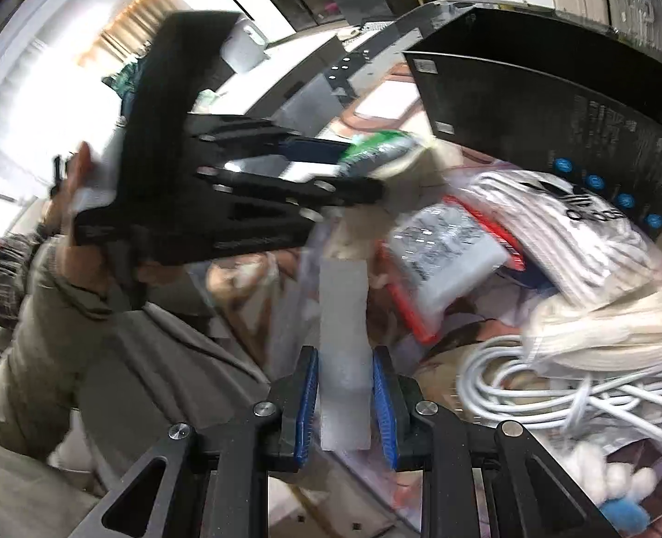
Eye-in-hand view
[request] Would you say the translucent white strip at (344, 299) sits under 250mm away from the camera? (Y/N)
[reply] Y.
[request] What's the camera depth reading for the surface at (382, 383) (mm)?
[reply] 93mm.
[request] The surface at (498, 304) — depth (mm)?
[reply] 121mm.
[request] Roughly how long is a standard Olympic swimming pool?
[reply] 50 metres
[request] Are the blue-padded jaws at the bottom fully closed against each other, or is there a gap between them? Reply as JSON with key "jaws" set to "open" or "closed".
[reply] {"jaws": "open"}
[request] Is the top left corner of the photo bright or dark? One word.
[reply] Bright
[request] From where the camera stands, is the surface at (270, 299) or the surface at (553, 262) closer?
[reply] The surface at (553, 262).
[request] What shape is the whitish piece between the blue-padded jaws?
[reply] It's a long, narrow rectangular block.
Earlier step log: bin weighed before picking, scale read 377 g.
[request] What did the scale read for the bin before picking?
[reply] The scale read 377 g.
